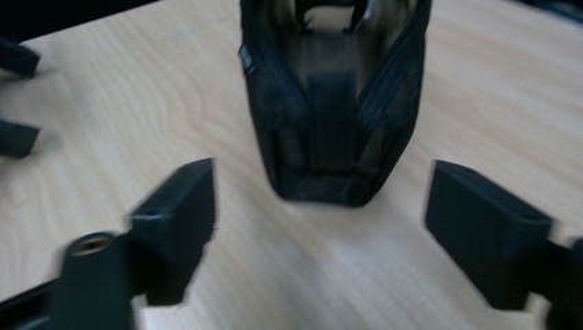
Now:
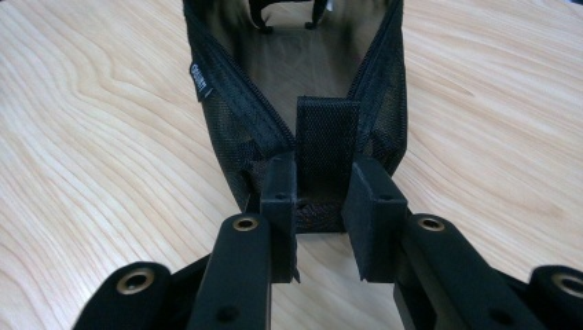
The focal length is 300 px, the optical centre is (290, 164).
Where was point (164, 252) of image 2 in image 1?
out of view
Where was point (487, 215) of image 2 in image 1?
out of view
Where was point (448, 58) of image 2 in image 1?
[579, 139]
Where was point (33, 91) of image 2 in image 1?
[124, 123]
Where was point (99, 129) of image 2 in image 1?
hidden
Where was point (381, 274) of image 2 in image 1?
on the gripper
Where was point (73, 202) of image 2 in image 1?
hidden
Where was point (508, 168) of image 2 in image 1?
out of view
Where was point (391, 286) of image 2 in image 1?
out of view
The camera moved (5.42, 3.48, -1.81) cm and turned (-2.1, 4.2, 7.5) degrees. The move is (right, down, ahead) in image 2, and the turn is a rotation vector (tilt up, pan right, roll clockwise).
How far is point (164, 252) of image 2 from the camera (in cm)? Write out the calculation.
In image 1: out of view, so can't triangulate
Estimated depth ~ 15.0 cm
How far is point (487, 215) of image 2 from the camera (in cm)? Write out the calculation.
In image 1: out of view, so can't triangulate
Estimated depth ~ 15.8 cm
